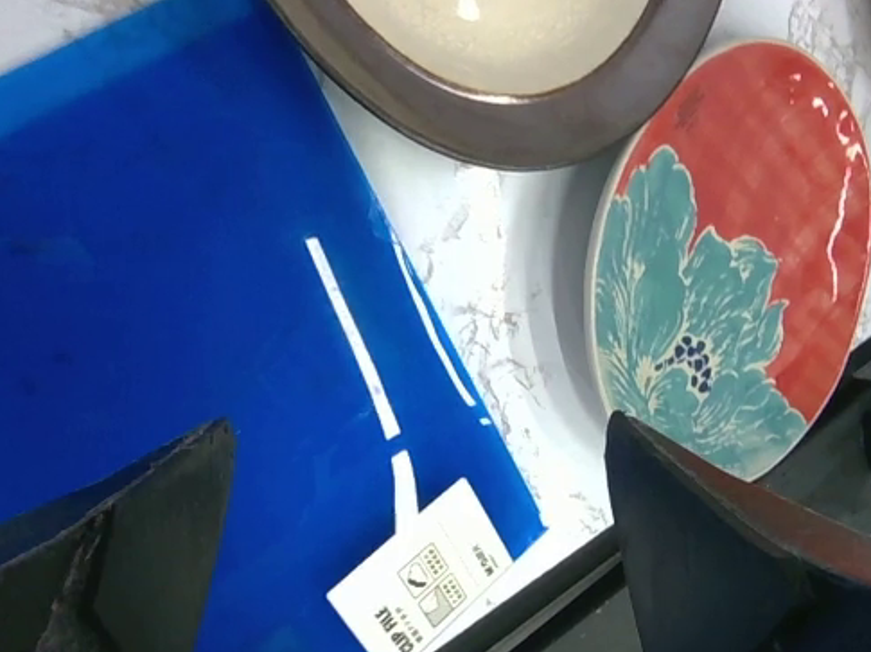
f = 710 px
Moving the blue folder at x=110, y=268 over to the red-orange plate at x=737, y=250 requires a horizontal shift in the frame to the right.
the depth move for the blue folder at x=110, y=268 to reach the red-orange plate at x=737, y=250, relative to the camera, is farther
